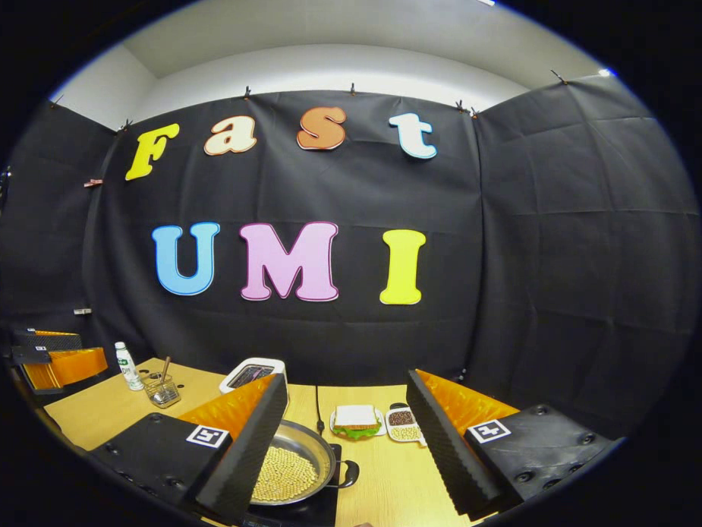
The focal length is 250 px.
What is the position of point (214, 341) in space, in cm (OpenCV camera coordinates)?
(-56.1, 36.3, 86.0)

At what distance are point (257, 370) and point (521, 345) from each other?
960 mm

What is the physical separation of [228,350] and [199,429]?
982mm

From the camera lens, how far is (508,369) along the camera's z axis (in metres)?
0.785

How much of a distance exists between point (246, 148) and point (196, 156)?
0.802ft

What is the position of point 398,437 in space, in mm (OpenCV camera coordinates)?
(116, 461, 437)

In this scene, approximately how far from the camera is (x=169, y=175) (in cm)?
83.0

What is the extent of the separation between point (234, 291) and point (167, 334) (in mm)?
428

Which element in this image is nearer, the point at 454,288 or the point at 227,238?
the point at 227,238

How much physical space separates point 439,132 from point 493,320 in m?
1.026

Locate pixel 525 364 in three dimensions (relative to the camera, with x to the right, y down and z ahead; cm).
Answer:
(70.6, 45.0, 72.6)

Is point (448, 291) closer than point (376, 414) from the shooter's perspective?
No

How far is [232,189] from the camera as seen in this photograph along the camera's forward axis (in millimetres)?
875

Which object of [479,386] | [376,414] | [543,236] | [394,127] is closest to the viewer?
[376,414]

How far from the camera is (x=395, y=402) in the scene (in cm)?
62.4

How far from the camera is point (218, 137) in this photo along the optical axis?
2.830 feet

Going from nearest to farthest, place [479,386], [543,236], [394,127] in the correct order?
1. [543,236]
2. [479,386]
3. [394,127]

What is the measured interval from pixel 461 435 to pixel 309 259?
0.872 metres

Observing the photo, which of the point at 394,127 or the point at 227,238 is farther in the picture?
the point at 394,127

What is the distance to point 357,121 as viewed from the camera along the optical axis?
95.8 centimetres

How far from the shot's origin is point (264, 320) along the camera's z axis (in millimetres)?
887

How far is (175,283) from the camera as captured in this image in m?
0.839

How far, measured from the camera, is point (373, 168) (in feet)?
3.119
